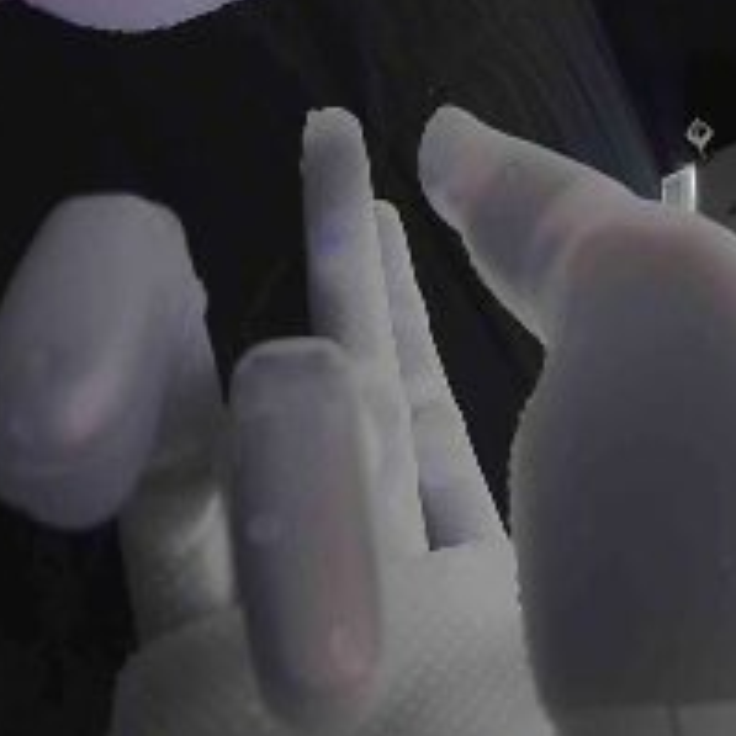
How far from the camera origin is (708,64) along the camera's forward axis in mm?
2109

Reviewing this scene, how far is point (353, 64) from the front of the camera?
98.1cm

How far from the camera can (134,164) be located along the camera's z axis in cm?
66.3

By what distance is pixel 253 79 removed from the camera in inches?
31.92

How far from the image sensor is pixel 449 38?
124.2 centimetres

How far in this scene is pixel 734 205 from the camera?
6.731 feet

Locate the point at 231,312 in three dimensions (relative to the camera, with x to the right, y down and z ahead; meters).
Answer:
(-0.207, -0.063, 0.750)

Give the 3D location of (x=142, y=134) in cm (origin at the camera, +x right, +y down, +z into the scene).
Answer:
(-33.9, -25.4, 67.4)

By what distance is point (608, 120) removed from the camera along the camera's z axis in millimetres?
2109

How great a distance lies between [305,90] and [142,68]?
0.313m

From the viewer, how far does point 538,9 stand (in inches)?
67.90

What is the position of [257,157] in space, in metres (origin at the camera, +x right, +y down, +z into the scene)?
(-0.194, -0.272, 0.805)

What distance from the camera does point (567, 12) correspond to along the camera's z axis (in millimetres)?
1974
